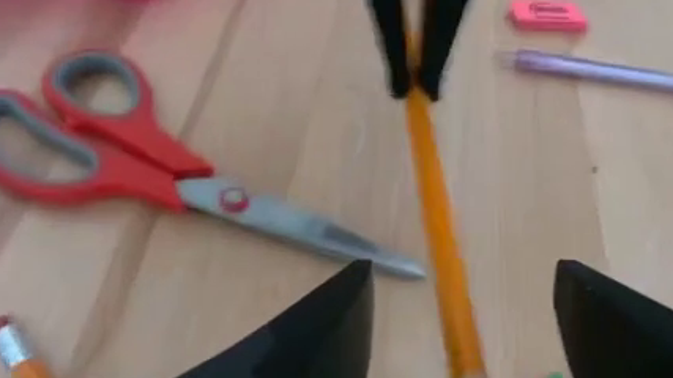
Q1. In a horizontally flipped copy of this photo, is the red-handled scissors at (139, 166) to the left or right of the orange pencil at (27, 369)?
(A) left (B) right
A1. A

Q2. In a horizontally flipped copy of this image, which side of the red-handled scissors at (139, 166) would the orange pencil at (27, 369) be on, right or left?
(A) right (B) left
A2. A

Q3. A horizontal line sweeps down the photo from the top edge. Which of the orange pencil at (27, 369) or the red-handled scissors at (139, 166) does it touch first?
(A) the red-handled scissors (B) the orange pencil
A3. A

